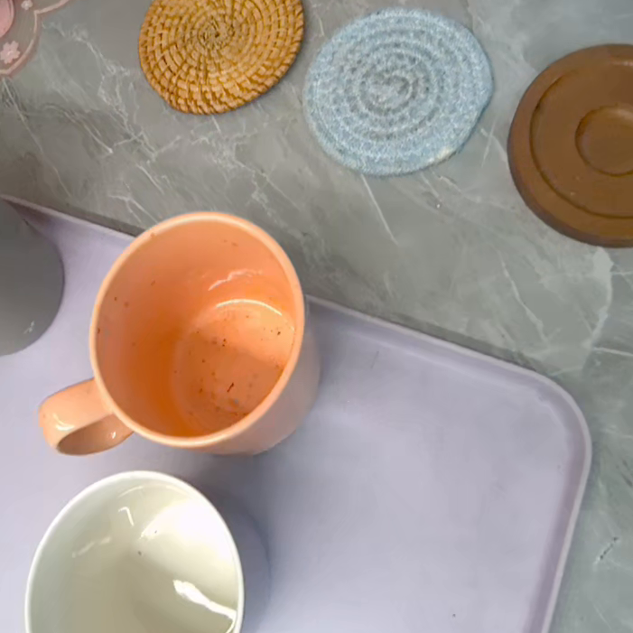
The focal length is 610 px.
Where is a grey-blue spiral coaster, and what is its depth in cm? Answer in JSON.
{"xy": [396, 88], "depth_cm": 35.5}
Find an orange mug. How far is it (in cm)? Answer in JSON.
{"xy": [204, 378], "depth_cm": 32.3}
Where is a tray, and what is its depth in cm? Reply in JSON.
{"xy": [414, 503], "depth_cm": 30.3}
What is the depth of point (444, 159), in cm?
34.6
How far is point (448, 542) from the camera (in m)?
0.297
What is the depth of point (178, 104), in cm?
37.6
